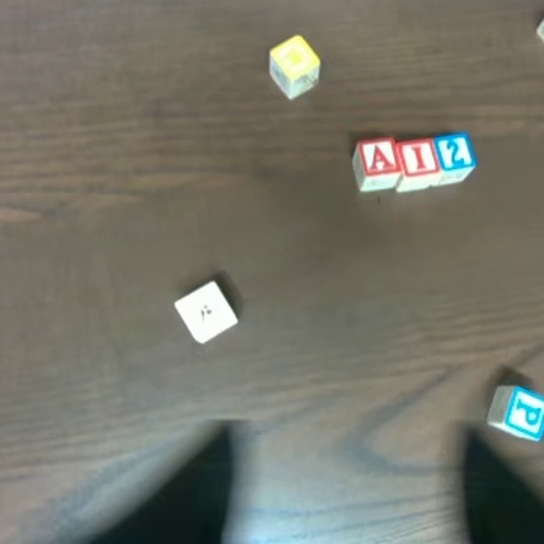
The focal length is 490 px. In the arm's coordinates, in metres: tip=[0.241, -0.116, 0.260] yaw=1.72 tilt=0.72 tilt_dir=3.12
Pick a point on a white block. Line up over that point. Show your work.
White block: at (204, 309)
Spot straight below the gripper: (285, 412)
Offset right in the image: about -0.057 m
Offset up in the image: about 0.068 m
Image right, in the arm's axes = (cos(yaw), sin(yaw)) = (cos(1.72), sin(1.72)) = (-0.149, 0.989)
Image up, in the arm's axes = (-sin(yaw), cos(yaw)) = (-0.989, -0.149)
Move = offset right * image right + offset up * image up = -0.057 * (-0.149, 0.989) + 0.068 * (-0.989, -0.149) = (-0.059, -0.067) m
Goal = tip + move = (0.241, -0.116) + (-0.059, -0.067) = (0.182, -0.183) m
Distance to move = sqrt((-0.059)^2 + (-0.067)^2) = 0.089 m
Already lined up (within 0.02 m)? 0.089 >= 0.02, so no
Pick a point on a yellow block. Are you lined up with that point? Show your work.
Yellow block: at (295, 55)
Spot straight below the gripper: (285, 412)
Offset right in the image: about -0.003 m
Offset up in the image: about 0.274 m
Image right, in the arm's axes = (cos(yaw), sin(yaw)) = (cos(1.72), sin(1.72)) = (-0.149, 0.989)
Image up, in the arm's axes = (-sin(yaw), cos(yaw)) = (-0.989, -0.149)
Move = offset right * image right + offset up * image up = -0.003 * (-0.149, 0.989) + 0.274 * (-0.989, -0.149) = (-0.271, -0.044) m
Goal = tip + move = (0.241, -0.116) + (-0.271, -0.044) = (-0.030, -0.160) m
Distance to move = sqrt((-0.271)^2 + (-0.044)^2) = 0.275 m
Lined up (within 0.02 m)? 0.275 >= 0.02, so no
